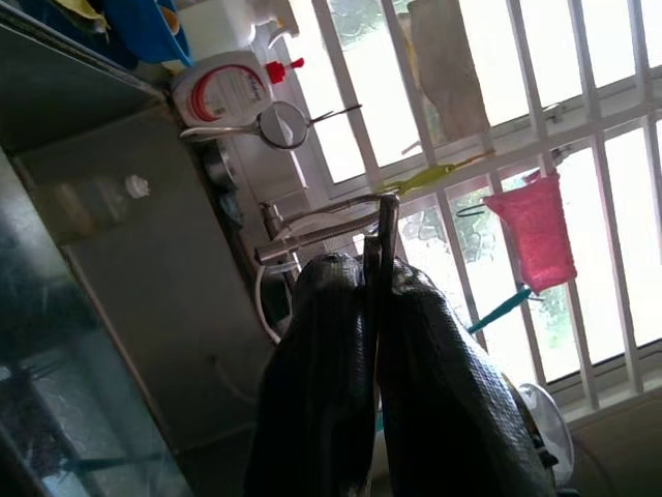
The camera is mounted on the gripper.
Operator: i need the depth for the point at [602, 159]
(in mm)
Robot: 741 mm
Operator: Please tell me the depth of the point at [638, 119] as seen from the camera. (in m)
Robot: 0.737 m
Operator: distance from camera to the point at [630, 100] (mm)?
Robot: 732 mm
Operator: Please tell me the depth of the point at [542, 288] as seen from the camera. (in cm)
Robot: 74.9 cm
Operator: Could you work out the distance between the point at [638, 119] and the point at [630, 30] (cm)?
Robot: 14.9 cm
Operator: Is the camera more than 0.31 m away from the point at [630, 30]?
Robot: yep
